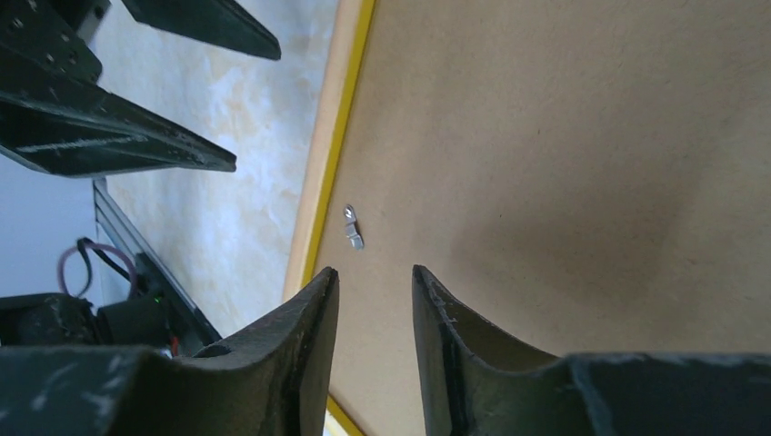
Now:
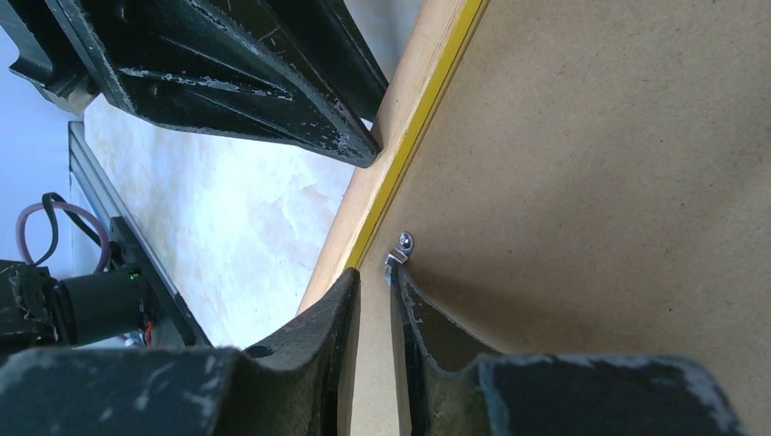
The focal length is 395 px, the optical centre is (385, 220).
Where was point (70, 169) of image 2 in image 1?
[96, 221]
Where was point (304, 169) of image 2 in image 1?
[280, 177]
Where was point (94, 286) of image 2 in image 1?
[126, 311]
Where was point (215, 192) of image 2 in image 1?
[217, 211]
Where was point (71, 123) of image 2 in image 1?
[94, 181]
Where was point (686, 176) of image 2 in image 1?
[489, 127]
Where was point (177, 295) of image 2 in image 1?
[196, 309]
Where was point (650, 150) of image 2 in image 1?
[469, 114]
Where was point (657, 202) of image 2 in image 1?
[478, 146]
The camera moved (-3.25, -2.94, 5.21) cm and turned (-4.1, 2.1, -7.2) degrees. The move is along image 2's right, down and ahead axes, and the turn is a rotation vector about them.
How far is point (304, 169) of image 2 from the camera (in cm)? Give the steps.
In image 1: (280, 177)
Lens distortion: small
Without the rotation = (280, 177) rotated by (4.1, -2.1, 7.2) degrees = (271, 134)
Shift in y = 134 − 169 = -35 px
Pixels from centre = 134 − 220 = -86 px
Depth = (focal length × move down − pixels from centre × move ahead) ÷ shift = (395 × (-2.94) − (-86) × 5.21) ÷ (-35) = (-1161.3 − (-448.06)) ÷ (-35) = -713.24 ÷ (-35) = 20.4 cm
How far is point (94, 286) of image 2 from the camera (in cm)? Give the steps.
In image 1: (126, 311)
Lens distortion: small
Without the rotation = (126, 311) rotated by (4.1, -2.1, 7.2) degrees = (100, 249)
Shift in y = 249 − 286 = -37 px
Pixels from centre = 249 − 220 = 29 px
Depth = (focal length × move down − pixels from centre × move ahead) ÷ shift = (395 × (-2.94) − 29 × 5.21) ÷ (-37) = (-1161.3 − 151.09) ÷ (-37) = -1312.39 ÷ (-37) = 35.5 cm
